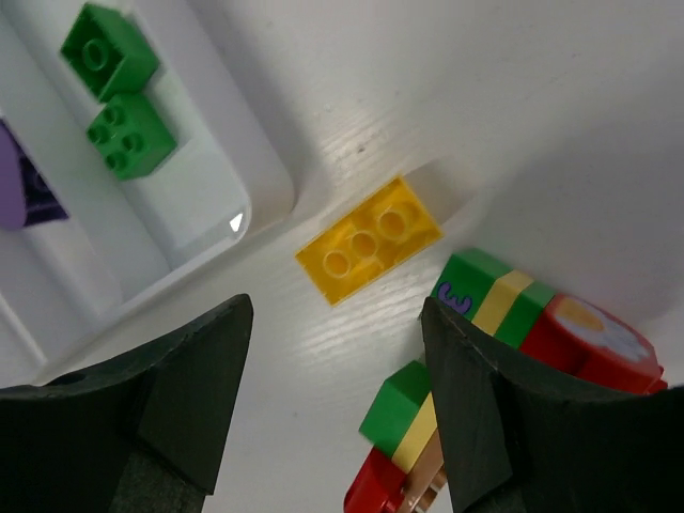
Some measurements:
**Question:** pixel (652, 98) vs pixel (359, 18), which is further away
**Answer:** pixel (359, 18)

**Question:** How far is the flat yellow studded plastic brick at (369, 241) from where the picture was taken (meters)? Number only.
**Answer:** 0.182

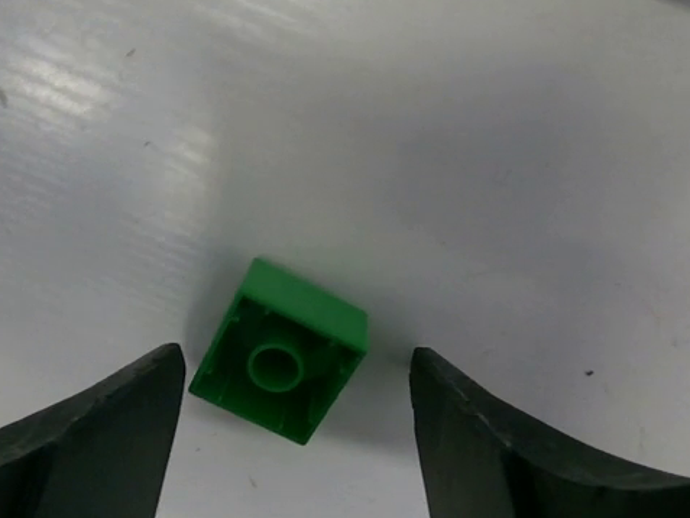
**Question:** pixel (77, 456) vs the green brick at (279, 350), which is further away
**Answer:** green brick at (279, 350)

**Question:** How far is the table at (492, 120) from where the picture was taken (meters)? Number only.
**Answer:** 0.127

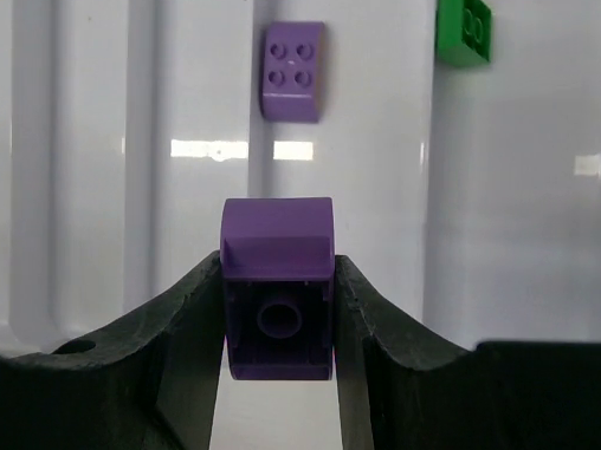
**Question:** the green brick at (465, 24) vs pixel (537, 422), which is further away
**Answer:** green brick at (465, 24)

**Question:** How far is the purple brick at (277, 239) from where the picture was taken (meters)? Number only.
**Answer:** 0.131

